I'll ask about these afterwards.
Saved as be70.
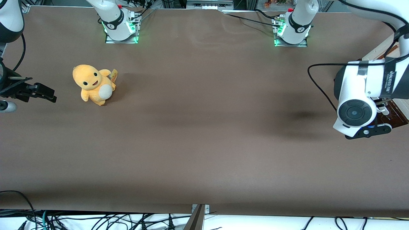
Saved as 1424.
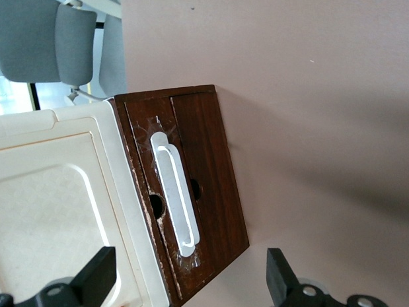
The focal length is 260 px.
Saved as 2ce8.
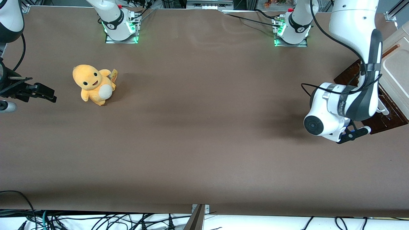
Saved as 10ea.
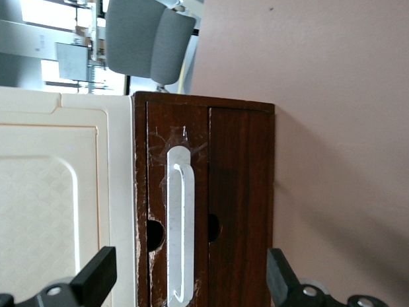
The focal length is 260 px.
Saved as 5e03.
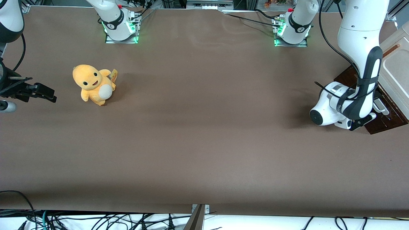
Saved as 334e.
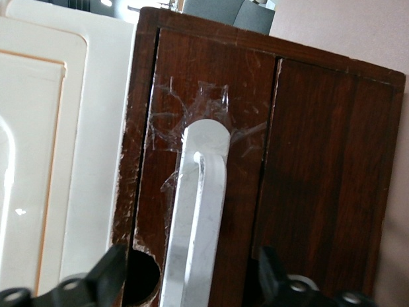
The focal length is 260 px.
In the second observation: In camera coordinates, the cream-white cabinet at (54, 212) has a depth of 31.3 cm.
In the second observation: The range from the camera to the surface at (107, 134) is 36.1 cm.
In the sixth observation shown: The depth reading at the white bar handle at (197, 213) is 13.7 cm.
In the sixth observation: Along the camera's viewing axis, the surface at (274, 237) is 18.4 cm out.
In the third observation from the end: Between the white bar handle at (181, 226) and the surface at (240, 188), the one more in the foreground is the white bar handle at (181, 226).
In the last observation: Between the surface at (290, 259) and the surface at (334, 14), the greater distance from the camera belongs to the surface at (334, 14).
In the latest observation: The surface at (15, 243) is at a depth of 16.1 cm.
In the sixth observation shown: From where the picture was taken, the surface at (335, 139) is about 19.0 cm away.
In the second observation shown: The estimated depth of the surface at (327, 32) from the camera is 33.7 cm.
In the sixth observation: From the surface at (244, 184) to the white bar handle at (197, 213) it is 5.1 cm.
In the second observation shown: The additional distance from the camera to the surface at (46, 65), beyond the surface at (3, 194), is 118.9 cm.
